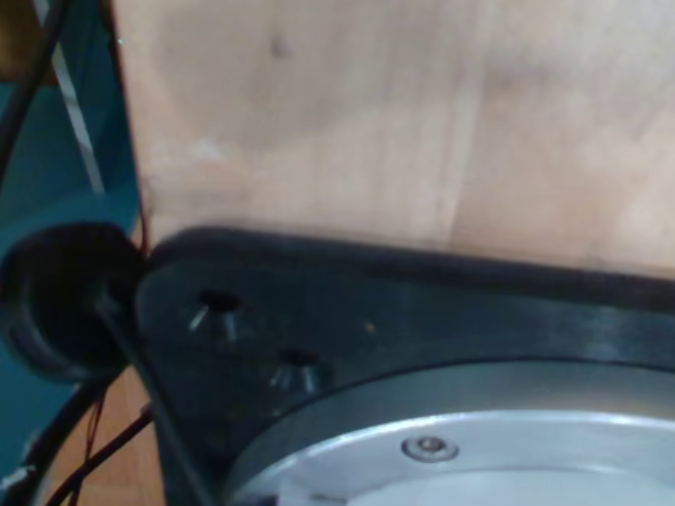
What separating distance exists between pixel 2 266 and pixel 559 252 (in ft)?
0.265

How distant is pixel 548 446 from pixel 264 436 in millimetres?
46

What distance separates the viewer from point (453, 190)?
11.7cm

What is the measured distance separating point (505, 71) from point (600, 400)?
0.049 m

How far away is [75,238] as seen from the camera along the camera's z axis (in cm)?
14.0

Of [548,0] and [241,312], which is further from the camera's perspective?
[241,312]

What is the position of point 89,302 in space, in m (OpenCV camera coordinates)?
(-0.036, 0.007, 0.137)

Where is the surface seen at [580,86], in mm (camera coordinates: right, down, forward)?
(27, -18, 104)

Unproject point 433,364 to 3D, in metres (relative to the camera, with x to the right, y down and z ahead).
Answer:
(0.014, 0.016, 0.135)

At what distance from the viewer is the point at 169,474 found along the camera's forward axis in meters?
0.169

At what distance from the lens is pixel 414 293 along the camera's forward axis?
125 mm

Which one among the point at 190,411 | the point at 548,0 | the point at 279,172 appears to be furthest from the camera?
the point at 190,411

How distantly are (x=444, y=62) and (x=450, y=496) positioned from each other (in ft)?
0.221

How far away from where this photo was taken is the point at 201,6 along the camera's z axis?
10.1 centimetres

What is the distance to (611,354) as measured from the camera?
129 mm

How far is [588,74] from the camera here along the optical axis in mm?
102

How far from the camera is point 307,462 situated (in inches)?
5.62

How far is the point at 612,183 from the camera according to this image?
114 mm

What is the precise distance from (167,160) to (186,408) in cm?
5.0

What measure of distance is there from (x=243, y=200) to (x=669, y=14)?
56 millimetres

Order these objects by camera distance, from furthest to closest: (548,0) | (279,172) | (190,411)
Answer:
(190,411), (279,172), (548,0)

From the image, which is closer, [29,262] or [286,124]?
[286,124]

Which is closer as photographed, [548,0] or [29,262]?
[548,0]
